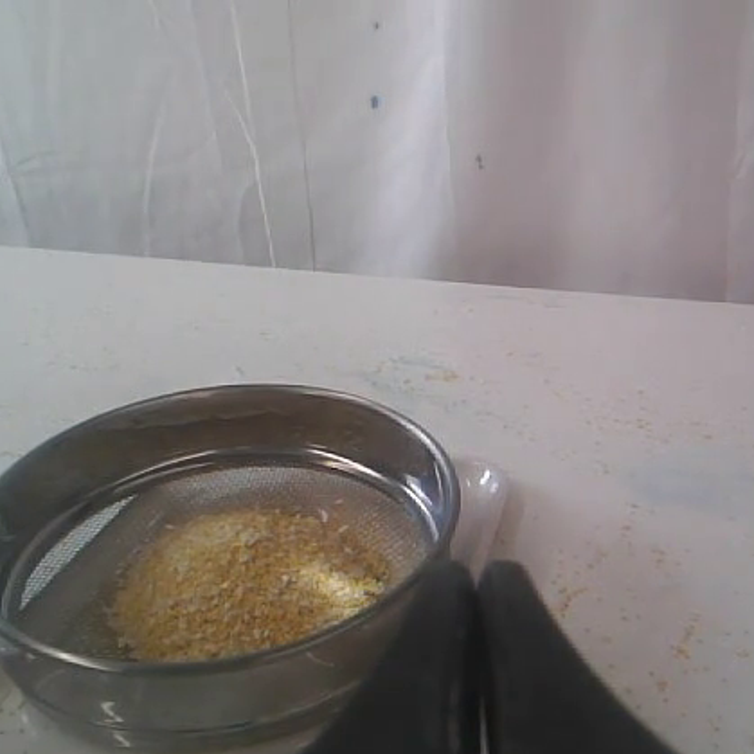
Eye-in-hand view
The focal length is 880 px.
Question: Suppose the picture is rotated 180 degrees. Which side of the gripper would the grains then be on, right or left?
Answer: right

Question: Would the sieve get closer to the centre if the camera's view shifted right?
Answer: no

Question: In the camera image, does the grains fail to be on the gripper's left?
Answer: no

